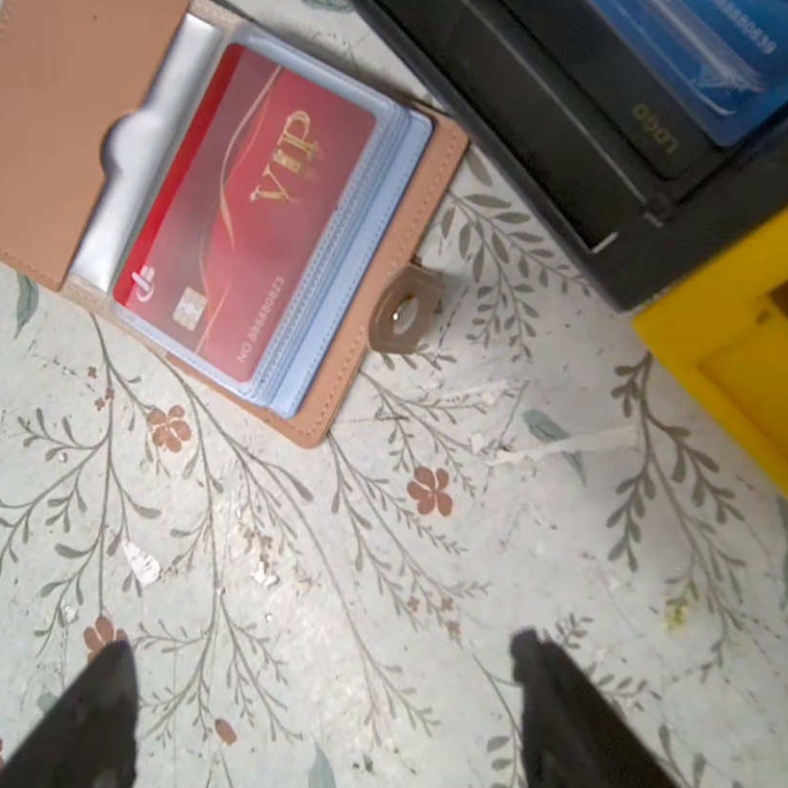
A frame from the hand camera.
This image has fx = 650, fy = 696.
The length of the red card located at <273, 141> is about 8.7 centimetres.
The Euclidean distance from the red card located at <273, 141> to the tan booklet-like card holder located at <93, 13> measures 7.7 centimetres.
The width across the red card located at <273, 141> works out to 5.3 centimetres.
